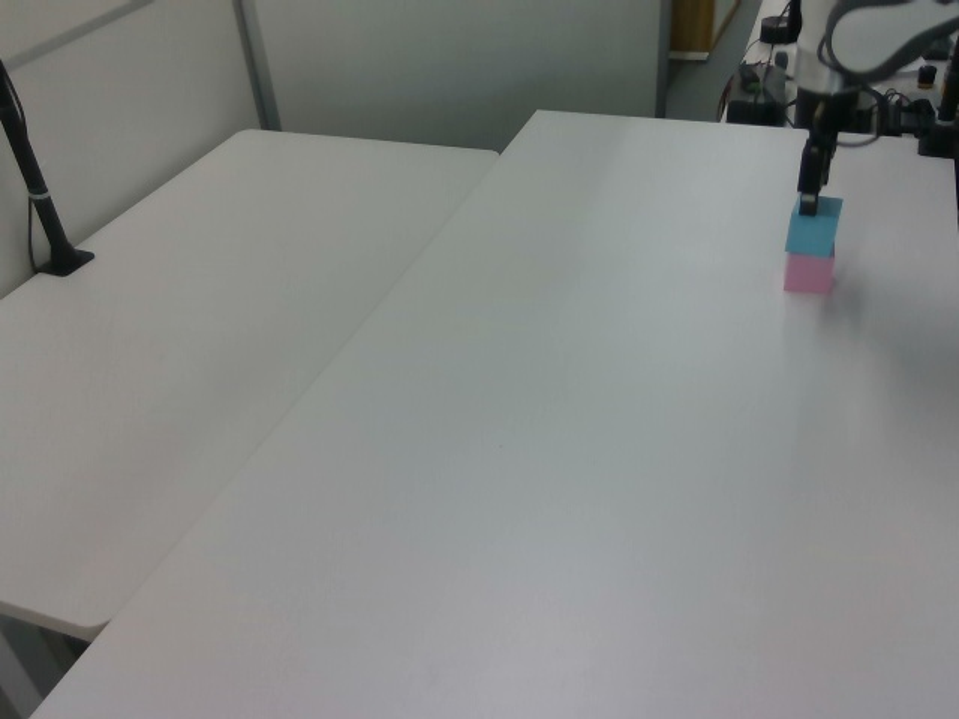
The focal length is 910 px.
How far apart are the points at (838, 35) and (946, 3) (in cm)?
10.9
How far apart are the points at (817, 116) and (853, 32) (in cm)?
19.0
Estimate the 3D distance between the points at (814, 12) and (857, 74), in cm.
13.0
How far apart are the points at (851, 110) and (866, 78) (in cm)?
15.7
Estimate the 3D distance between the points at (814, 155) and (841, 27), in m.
0.202
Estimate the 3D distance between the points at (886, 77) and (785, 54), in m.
0.205
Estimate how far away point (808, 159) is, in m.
1.164
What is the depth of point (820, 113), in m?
1.153
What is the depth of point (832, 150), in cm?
119.0
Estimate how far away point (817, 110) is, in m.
1.154
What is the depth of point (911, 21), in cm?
94.0
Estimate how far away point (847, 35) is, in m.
0.981
